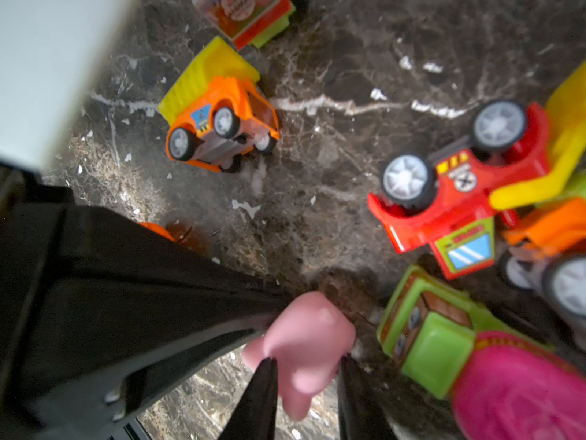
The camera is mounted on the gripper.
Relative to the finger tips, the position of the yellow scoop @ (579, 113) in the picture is higher.
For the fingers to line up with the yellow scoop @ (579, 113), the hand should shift 6 centimetres to the right.
